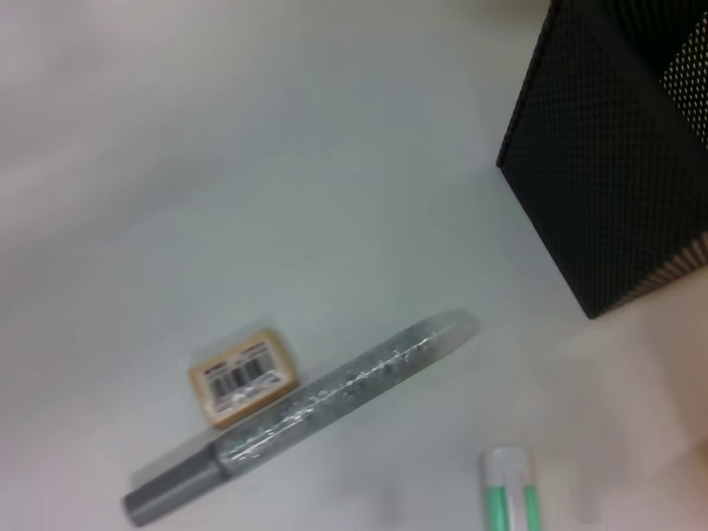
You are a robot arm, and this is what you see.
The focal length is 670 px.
> Compute the depth of pixel column 309, row 341 in camera coordinates.
24.3cm
> What's the z-distance of pixel column 388, row 476 from the camera?
22.7cm
> Report the depth value at pixel column 102, row 311.
24.9cm
> Taking 20cm as the threshold, is pixel column 289, row 227 beyond it from the camera? Answer yes or no.
yes
> How far is pixel column 407, row 50 from where the picture was taken?
28.2cm
> What distance is pixel column 69, row 103 from the camera at?
27.9cm
> Say the depth of pixel column 76, row 197.
26.4cm
